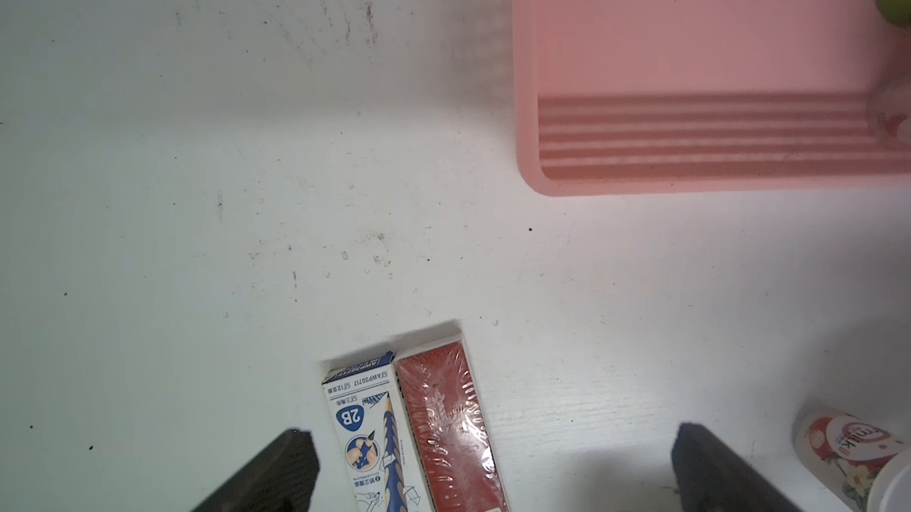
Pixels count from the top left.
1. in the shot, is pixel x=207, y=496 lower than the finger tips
Yes.
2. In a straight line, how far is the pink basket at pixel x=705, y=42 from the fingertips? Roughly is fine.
Approximately 0.28 m.
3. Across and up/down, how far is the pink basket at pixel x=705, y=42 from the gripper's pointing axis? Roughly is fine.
0.15 m to the right and 0.08 m up.
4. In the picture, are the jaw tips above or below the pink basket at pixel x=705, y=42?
Below.
